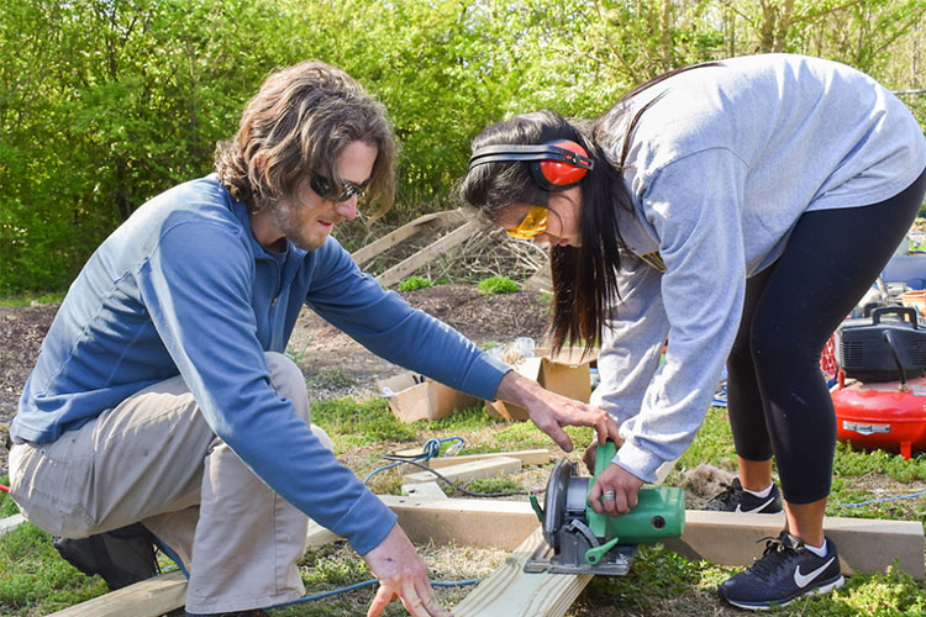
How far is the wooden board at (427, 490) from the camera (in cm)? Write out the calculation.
Opposite edges: (401, 490), (443, 490)
True size ≈ 16.8 cm
Apparent size = 443 - 401 = 42 px
Focal length ≈ 860 px
Distance from the camera = focal length · true size / apparent size = 860 · 16.8 / 42 = 344.0 cm
